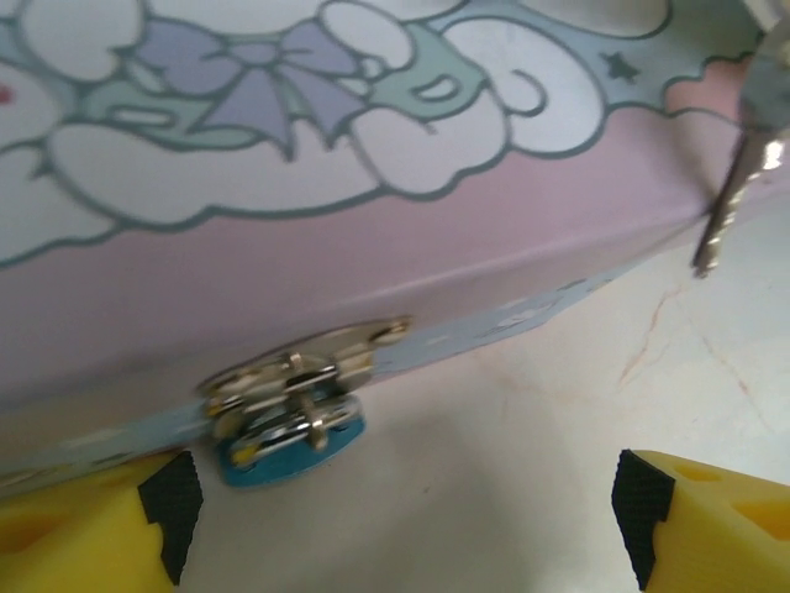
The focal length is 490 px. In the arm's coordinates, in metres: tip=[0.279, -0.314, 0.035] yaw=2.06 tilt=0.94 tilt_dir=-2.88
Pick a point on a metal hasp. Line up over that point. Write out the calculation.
Metal hasp: at (763, 105)
Going straight down, the gripper lands at: (382, 480)
Offset right in the picture ≈ 0.026 m
Offset up in the picture ≈ 0.037 m
Picture right, in the arm's axes = (cos(yaw), sin(yaw)) = (cos(2.06), sin(2.06)) = (-0.470, 0.883)
Picture up, in the arm's axes = (-sin(yaw), cos(yaw)) = (-0.883, -0.470)
Move = offset right × picture right + offset up × picture up = 0.026 × (-0.470, 0.883) + 0.037 × (-0.883, -0.470) = (-0.045, 0.006) m
Goal = tip + move = (0.279, -0.314) + (-0.045, 0.006) = (0.234, -0.308) m
Length of the move = √((-0.045)² + 0.006²) = 0.045 m
Already lined up (within 0.02 m)? 0.045 ≥ 0.02, so no
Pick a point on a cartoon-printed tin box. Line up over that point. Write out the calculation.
Cartoon-printed tin box: at (448, 203)
Going straight down, the gripper lands at: (382, 480)
Offset right in the picture ≈ -0.012 m (measured parallel to the ground, though from here the point appears right of the landing spot)
Offset up in the picture ≈ 0.022 m
Picture right, in the arm's axes = (cos(yaw), sin(yaw)) = (cos(2.06), sin(2.06)) = (-0.470, 0.883)
Picture up, in the arm's axes = (-sin(yaw), cos(yaw)) = (-0.883, -0.470)
Move = offset right × picture right + offset up × picture up = -0.012 × (-0.470, 0.883) + 0.022 × (-0.883, -0.470) = (-0.014, -0.021) m
Goal = tip + move = (0.279, -0.314) + (-0.014, -0.021) = (0.265, -0.335) m
Length of the move = √((-0.014)² + (-0.021)²) = 0.025 m
Already lined up (within 0.02 m)? 0.025 ≥ 0.02, so no
